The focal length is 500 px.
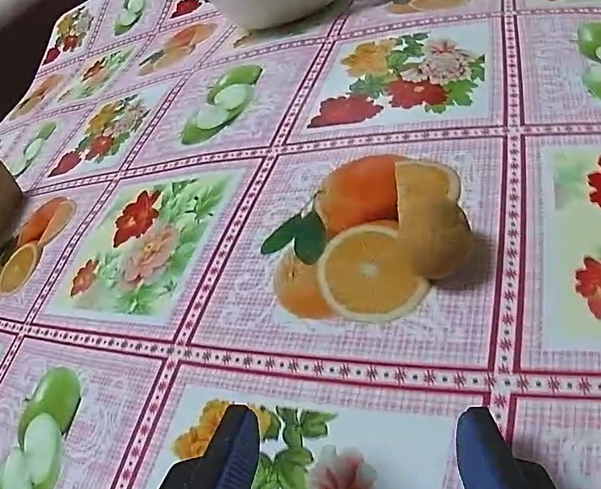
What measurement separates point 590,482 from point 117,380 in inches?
7.07

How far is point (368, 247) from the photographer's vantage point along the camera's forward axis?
0.628ft

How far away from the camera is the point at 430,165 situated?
211 mm

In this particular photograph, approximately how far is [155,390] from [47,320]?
10.5 cm

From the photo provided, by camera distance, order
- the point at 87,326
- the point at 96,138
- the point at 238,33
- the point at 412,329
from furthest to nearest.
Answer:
1. the point at 238,33
2. the point at 96,138
3. the point at 87,326
4. the point at 412,329

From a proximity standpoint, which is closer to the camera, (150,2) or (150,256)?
(150,256)

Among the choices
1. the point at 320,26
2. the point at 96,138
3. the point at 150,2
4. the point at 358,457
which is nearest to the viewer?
the point at 358,457

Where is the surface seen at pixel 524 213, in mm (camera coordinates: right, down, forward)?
(84, -13, 174)

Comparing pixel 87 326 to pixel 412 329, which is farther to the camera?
pixel 87 326

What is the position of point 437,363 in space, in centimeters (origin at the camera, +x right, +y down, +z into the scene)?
(4.3, 3.7, 14.8)

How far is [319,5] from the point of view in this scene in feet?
1.220

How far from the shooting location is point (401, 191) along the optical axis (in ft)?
0.676

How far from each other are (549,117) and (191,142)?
0.212 m

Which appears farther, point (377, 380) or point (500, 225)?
point (500, 225)

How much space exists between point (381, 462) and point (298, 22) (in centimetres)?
34.8

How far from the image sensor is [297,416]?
0.503ft

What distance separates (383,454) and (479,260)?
3.03 inches

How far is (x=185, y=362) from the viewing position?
188 mm

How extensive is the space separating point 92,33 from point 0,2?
118.7 cm

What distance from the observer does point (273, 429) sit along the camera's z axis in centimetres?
15.3

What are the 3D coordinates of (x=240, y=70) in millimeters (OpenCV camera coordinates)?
(-46, -129, 351)

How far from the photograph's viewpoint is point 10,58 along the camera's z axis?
1.345 m

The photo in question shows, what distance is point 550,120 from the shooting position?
202 mm
